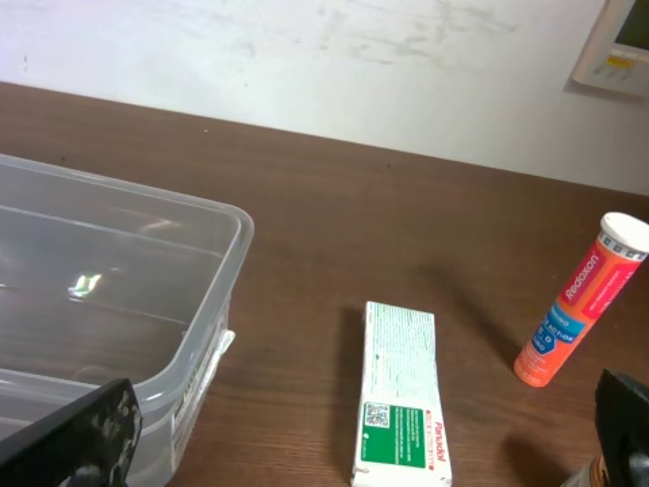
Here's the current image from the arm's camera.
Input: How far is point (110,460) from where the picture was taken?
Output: Around 3.2 inches.
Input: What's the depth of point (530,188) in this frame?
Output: About 23.9 inches.
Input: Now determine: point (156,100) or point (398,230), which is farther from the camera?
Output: Probably point (156,100).
